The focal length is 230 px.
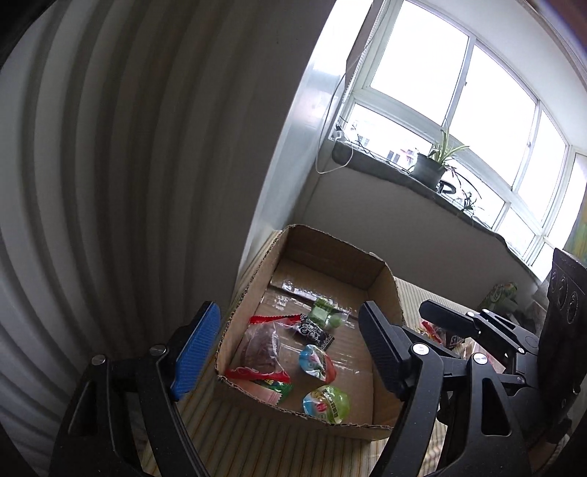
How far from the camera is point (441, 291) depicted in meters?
0.86

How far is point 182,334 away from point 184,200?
14.7cm

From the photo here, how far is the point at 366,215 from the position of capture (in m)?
0.80

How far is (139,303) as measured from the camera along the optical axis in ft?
0.89

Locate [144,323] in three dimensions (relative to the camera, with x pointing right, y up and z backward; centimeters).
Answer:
(-23.9, -13.0, -30.0)

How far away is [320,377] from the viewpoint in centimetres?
17.5

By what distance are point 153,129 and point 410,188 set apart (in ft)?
2.64

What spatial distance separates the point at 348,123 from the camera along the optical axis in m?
1.34

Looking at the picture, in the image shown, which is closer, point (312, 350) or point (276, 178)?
point (312, 350)

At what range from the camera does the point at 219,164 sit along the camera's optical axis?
0.17m

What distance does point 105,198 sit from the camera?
0.16 meters

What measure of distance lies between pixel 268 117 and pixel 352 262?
255 millimetres

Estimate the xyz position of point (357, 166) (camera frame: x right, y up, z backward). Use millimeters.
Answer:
(239, 277, -739)

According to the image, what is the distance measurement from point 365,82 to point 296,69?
1471mm

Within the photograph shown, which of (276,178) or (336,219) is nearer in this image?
(276,178)

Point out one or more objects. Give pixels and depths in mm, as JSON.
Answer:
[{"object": "cardboard box", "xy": [332, 246], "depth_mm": 338}]

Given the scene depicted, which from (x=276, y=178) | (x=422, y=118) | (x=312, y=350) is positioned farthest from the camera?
(x=422, y=118)

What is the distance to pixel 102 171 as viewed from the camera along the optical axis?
0.457 feet
